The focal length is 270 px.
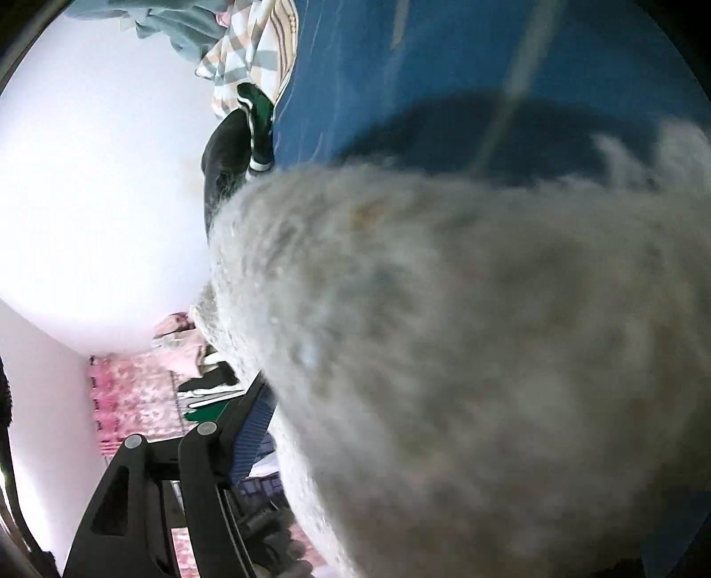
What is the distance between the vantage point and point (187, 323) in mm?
2020

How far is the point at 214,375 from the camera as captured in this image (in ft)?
6.335

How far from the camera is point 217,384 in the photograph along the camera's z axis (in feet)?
6.253

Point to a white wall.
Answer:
(89,177)

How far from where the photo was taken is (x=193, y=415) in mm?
1826

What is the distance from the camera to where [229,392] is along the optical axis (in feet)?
6.238

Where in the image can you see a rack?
(200,382)

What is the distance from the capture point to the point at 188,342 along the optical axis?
1.943m
